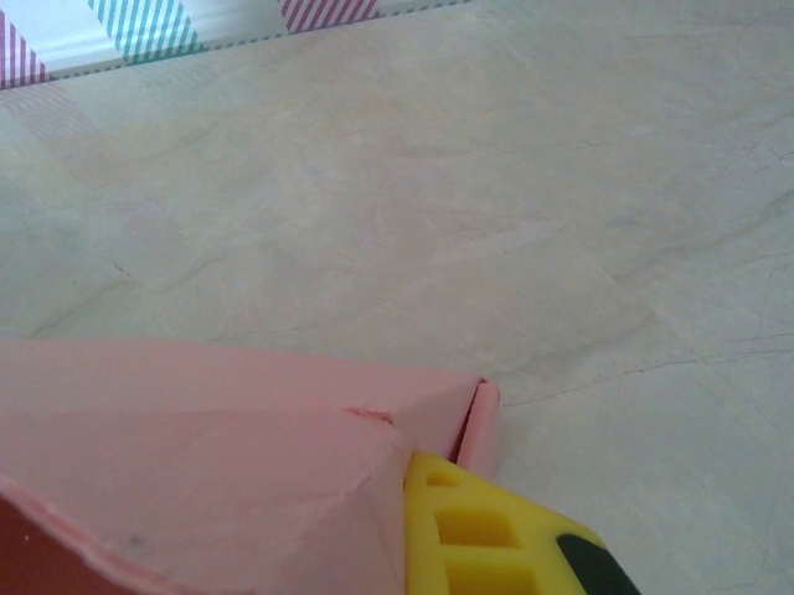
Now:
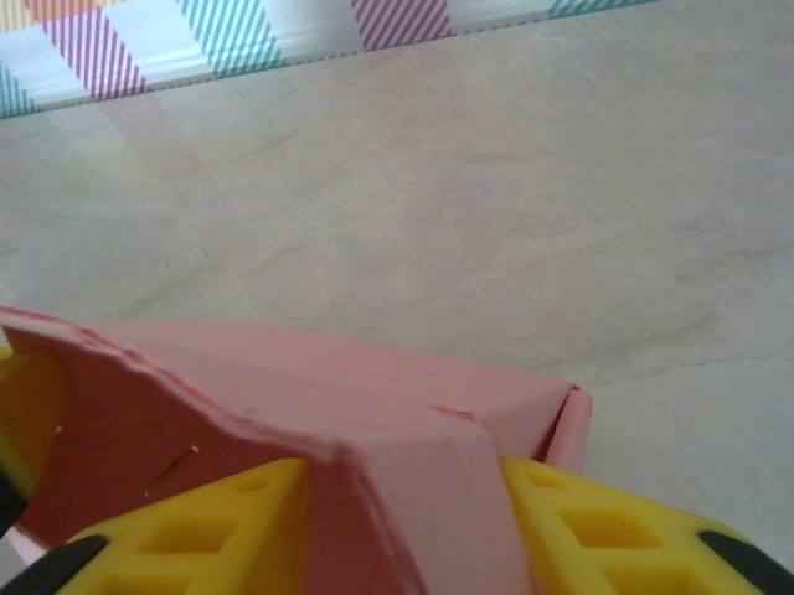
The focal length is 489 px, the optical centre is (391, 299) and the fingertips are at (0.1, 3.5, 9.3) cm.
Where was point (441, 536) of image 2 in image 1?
out of view
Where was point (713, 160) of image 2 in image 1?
[648, 150]
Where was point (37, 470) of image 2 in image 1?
out of view
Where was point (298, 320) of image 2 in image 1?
[221, 340]
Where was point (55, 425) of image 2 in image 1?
out of view
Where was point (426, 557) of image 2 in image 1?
out of view
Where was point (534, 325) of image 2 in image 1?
[472, 335]
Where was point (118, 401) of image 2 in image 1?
out of view
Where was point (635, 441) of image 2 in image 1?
[579, 458]
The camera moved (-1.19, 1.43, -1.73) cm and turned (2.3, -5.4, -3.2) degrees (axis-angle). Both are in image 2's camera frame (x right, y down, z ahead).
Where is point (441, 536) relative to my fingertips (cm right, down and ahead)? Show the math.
Match in image 1: out of view, so can't triangulate
Depth ≈ 8.4 cm
Right of the camera = (x - centre x) * depth / focal length = (441 - 391) * 8.4 / 489 = 0.9 cm
Down from the camera = (y - centre y) * depth / focal length = (536 - 299) * 8.4 / 489 = 4.1 cm
From the fingertips = (right, down, depth) - fingertips = (0.9, 4.1, 8.4) - (0.1, 3.5, 9.3) = (0.8, 0.6, -0.9) cm
Would closing now pinch that exact spot? yes
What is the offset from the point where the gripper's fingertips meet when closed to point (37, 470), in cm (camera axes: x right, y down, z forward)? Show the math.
Match in image 1: out of view, so can't triangulate
Depth ≈ 13.2 cm
Right of the camera ≈ -9.7 cm
Down from the camera ≈ 4.7 cm
From the fingertips = (right, down, depth) - fingertips = (-9.7, 4.7, 13.2) - (0.1, 3.5, 9.3) = (-9.8, 1.2, 3.9) cm
Would closing now pinch that exact spot? no
